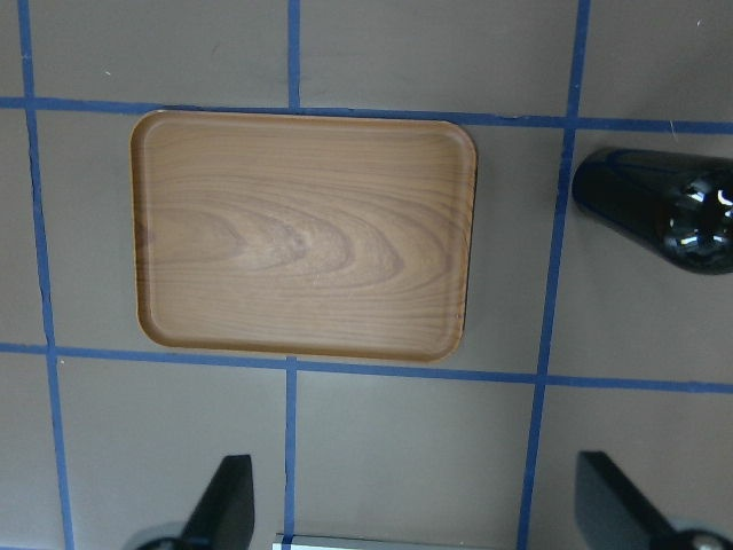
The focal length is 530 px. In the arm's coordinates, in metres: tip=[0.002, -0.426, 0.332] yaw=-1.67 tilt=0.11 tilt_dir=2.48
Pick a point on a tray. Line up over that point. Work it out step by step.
Tray: at (312, 235)
Going straight down, the gripper lands at: (404, 265)
Error right in the picture ≈ -0.085 m
Error up in the picture ≈ 0.029 m
Picture right, in the arm's axes = (cos(yaw), sin(yaw)) = (cos(-1.67), sin(-1.67)) = (-0.099, -0.995)
Picture up, in the arm's axes = (-sin(yaw), cos(yaw)) = (0.995, -0.099)
Move = error right × picture right + error up × picture up = -0.085 × (-0.099, -0.995) + 0.029 × (0.995, -0.099) = (0.037, 0.082) m
Goal = tip + move = (0.002, -0.426) + (0.037, 0.082) = (0.039, -0.344) m
Length of the move = √(0.037² + 0.082²) = 0.090 m
Lined up to begin with (within 0.02 m)? 0.090 ≥ 0.02, so no
